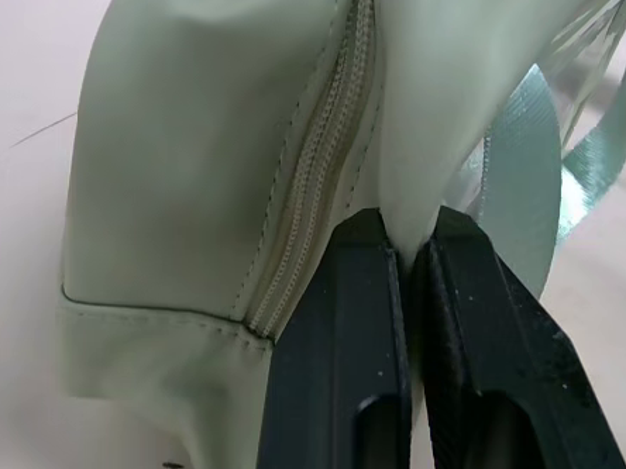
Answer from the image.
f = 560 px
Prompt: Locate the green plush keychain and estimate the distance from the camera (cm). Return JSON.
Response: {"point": null, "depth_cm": null}

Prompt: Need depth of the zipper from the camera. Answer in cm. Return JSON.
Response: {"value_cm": 9.9}

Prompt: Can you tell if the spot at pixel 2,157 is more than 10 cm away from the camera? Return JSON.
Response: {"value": true}

